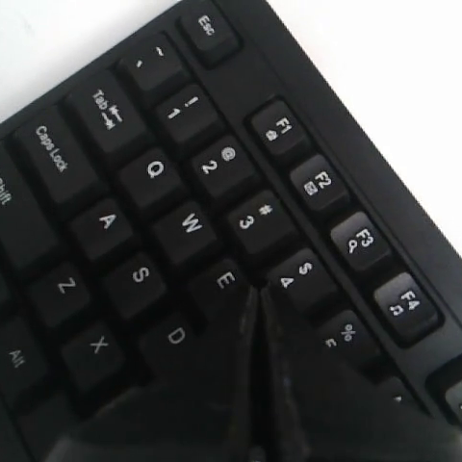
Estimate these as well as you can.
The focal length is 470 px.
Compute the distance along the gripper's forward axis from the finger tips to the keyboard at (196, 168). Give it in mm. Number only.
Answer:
28
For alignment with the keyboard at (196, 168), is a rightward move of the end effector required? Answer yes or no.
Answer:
No.
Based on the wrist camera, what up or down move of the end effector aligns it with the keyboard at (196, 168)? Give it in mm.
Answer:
up by 38
